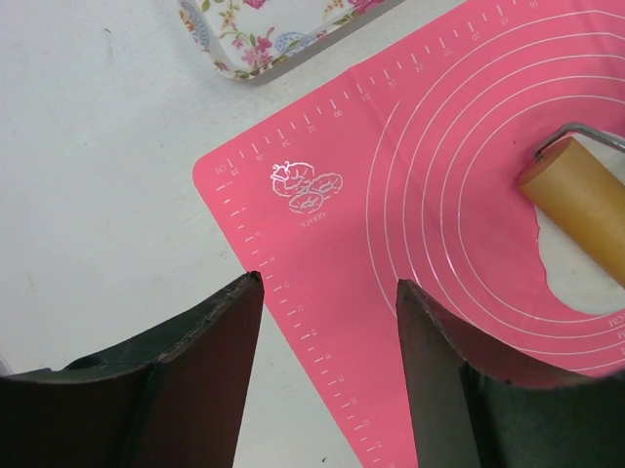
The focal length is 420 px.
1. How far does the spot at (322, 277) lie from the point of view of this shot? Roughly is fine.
roughly 0.29 meters
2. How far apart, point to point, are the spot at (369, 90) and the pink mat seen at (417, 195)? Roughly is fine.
roughly 0.07 meters
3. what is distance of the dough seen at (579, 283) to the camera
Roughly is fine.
roughly 0.26 meters
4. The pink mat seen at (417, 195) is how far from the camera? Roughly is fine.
roughly 0.27 meters
